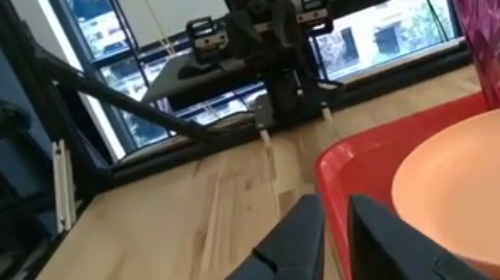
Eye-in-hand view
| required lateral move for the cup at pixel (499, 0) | right |
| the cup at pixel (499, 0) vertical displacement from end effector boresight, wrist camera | 0.021m up |
